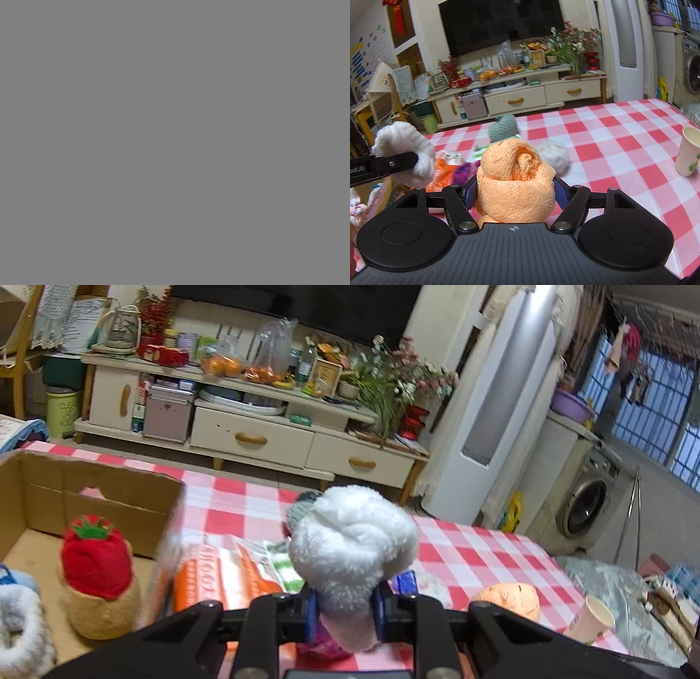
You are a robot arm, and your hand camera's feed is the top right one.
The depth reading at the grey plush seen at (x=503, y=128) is 14.8in.
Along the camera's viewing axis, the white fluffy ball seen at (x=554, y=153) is 9.5in out.
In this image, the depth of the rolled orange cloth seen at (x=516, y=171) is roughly 4.5in.
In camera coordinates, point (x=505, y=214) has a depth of 3.9in.
